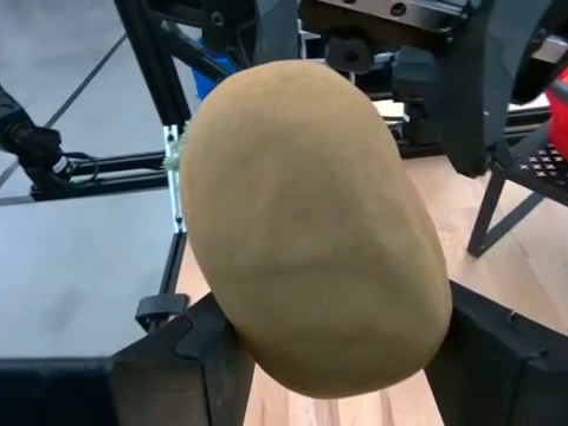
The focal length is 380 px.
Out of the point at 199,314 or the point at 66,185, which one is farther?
the point at 66,185

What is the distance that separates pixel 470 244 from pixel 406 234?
43.4cm

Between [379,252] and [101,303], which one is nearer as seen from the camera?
[379,252]

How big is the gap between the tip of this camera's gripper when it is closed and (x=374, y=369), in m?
0.037

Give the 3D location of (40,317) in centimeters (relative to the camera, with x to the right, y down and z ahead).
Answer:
(-94.3, 40.7, 149.2)

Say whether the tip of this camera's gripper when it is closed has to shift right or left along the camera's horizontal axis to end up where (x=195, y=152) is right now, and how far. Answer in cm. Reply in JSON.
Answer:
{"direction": "left", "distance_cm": 3.0}

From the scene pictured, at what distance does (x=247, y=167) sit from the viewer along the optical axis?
0.067 meters

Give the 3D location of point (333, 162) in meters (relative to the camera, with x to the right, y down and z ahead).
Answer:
(0.008, -0.009, 0.065)

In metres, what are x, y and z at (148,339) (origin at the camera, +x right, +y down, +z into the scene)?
(-0.023, 0.021, 0.065)

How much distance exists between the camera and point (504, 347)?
0.060 m

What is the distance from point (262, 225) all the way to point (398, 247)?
2.5cm

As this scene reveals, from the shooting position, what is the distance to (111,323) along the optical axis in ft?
4.700

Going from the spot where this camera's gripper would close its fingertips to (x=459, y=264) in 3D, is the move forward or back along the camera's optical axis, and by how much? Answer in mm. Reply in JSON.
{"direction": "forward", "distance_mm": 332}

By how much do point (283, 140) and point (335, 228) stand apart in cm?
1.8

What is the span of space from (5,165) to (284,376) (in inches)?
111.25

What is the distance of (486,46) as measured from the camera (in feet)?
0.429

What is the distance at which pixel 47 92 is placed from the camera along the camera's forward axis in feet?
9.509

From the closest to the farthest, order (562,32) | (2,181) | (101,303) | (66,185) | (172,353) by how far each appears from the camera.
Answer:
(172,353) → (562,32) → (66,185) → (101,303) → (2,181)

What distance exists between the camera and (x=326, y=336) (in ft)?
0.239

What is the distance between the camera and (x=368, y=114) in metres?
0.070

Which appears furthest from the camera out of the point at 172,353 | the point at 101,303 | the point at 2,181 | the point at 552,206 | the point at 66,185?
the point at 2,181

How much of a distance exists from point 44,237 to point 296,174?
6.876ft

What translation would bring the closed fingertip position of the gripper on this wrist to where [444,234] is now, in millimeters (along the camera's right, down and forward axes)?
(189, 8, 367)

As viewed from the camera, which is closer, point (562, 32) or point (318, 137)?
point (318, 137)

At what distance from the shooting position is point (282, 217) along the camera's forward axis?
6.8cm

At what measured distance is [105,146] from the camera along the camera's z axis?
2334 millimetres

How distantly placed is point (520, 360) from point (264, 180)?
5.0 centimetres
